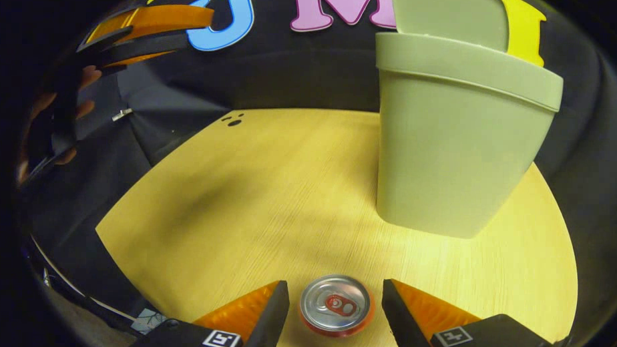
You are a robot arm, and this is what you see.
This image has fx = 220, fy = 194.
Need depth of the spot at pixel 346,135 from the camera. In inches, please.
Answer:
Roughly 21.4 in from the viewpoint.
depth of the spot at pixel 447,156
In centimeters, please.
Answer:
The depth is 19.0 cm.
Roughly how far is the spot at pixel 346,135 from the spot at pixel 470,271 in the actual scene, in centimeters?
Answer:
That's roughly 44.8 cm.
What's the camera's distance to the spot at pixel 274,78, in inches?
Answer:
25.3 in, roughly.
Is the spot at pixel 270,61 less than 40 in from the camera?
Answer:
yes
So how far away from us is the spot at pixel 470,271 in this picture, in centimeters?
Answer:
I'd say 19.8 cm.
